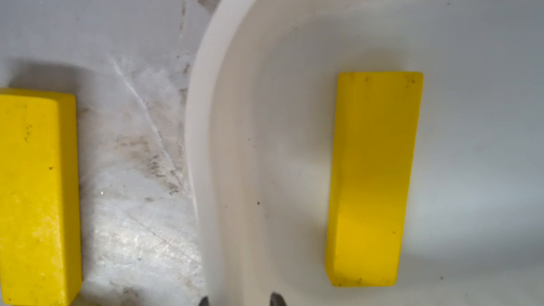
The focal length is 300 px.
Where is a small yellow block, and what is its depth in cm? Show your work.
Location: (377, 109)
Edges: (366, 285), (380, 72)
Size in the image = √((380 - 366)² + (285 - 72)²) = 213 px
Actual size ≈ 8.7 cm
Depth = focal length · actual size / size in the image = 300 · 8.7 / 213 = 12.3 cm
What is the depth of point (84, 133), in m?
0.129
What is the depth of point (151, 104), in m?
0.127
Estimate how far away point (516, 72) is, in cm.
12.7
